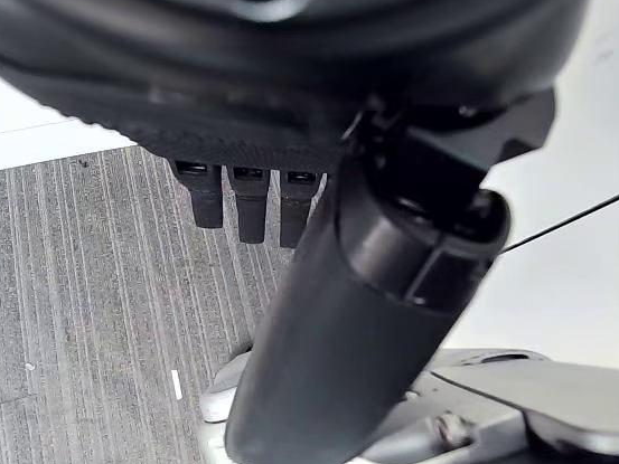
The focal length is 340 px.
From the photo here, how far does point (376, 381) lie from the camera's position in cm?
6.4

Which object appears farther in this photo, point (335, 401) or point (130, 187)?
point (130, 187)

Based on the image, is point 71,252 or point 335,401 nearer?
point 335,401

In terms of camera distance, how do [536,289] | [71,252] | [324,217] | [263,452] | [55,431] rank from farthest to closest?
[71,252] > [55,431] > [536,289] > [263,452] > [324,217]

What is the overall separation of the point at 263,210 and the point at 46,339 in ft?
2.220

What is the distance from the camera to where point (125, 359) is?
0.601 meters

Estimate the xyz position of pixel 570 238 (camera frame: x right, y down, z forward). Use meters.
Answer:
(0.184, 0.005, 0.240)

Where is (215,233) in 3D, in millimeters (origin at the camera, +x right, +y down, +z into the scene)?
(-191, 3, 686)

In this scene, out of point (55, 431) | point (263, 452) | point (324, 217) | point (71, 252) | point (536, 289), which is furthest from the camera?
point (71, 252)

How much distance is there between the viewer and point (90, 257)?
65.2cm

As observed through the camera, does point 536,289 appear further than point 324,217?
Yes

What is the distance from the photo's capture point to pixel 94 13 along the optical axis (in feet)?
0.139

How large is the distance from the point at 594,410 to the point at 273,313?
0.209 feet

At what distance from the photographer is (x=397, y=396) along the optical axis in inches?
2.62

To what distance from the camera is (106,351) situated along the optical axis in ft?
1.977

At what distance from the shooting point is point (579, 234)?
233 millimetres

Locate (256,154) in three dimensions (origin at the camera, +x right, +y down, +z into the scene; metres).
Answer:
(-0.011, -0.016, 0.073)

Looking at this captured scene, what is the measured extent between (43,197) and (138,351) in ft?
1.212

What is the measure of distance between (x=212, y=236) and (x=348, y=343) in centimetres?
65.6

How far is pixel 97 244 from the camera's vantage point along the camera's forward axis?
2.170ft

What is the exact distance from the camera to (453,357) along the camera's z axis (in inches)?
5.08

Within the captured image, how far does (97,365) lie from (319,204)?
70.0 centimetres

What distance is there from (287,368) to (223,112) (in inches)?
1.98
